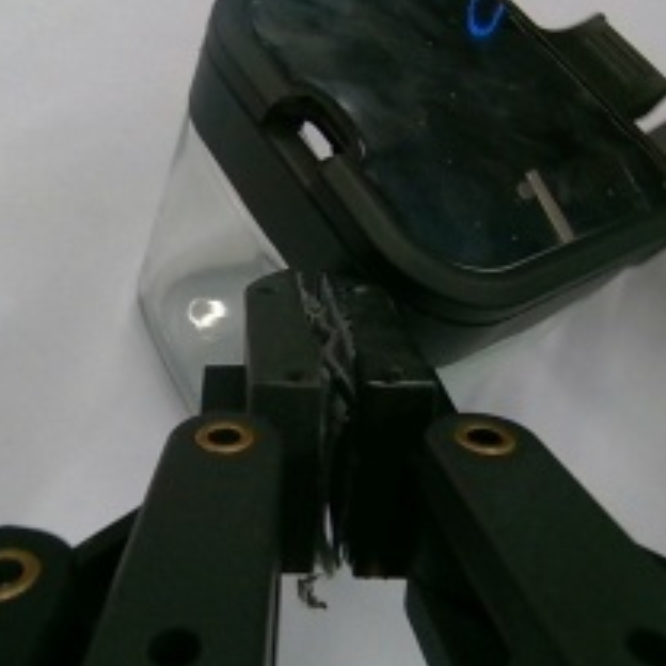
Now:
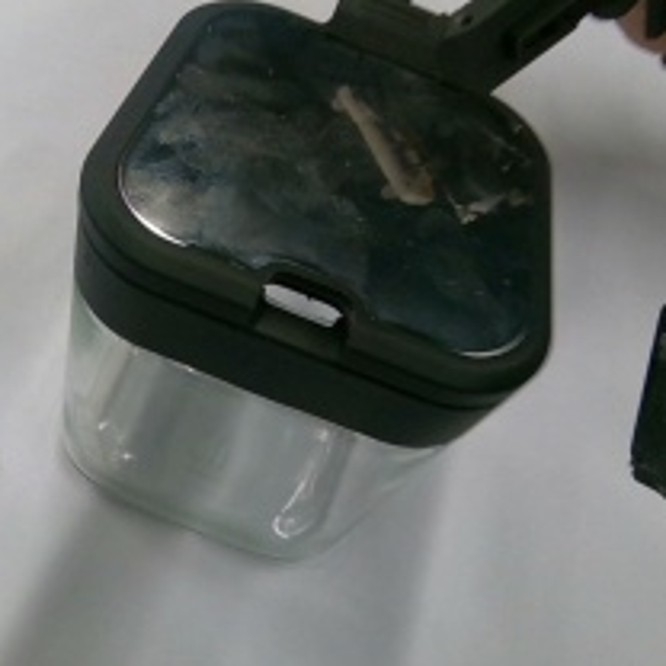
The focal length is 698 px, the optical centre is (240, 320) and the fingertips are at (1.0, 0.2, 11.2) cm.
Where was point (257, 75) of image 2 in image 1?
[436, 15]
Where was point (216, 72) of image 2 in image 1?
out of view
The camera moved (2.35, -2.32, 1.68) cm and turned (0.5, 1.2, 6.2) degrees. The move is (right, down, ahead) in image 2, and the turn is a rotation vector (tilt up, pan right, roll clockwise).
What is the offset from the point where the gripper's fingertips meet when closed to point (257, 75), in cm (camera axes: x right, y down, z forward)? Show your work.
Same point in image 1: (436, 15)
Lens distortion: small
Without the rotation = (436, 15) rotated by (-0.5, -1.2, -6.2) degrees = (386, 5)
Parallax in x = 386 − 257 = 129 px
Pixels from centre = 386 − 240 = 146 px
Depth = (focal length × move right − pixels from centre × move ahead) ÷ parallax = (698 × 2.35 − 146 × 1.68) ÷ 129 = (1640.3 − 245.28) ÷ 129 = 1395.02 ÷ 129 = 10.8 cm
Right of the camera = (x − centre x) × depth ÷ focal length = (257 − 240) × 10.8 ÷ 698 = 0.3 cm
Down from the camera = (y − centre y) × depth ÷ focal length = (75 − 320) × 10.8 ÷ 698 = -3.8 cm
From the fingertips = (right, down, depth) − fingertips = (0.3, -3.8, 10.8) − (1.0, 0.2, 11.2) = (-0.7, -4.0, -0.4) cm
Would the fingertips close on that exact spot? no
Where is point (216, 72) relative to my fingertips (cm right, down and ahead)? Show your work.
Same point in image 1: out of view, so can't triangulate
Estimated depth ≈ 11.7 cm
Right of the camera = (x − centre x) × depth ÷ focal length = (216 − 240) × 11.7 ÷ 698 = -0.4 cm
Down from the camera = (y − centre y) × depth ÷ focal length = (72 − 320) × 11.7 ÷ 698 = -4.2 cm
From the fingertips = (right, down, depth) − fingertips = (-0.4, -4.2, 11.7) − (1.0, 0.2, 11.2) = (-1.4, -4.4, 0.5) cm
Would the fingertips close on that exact spot? no
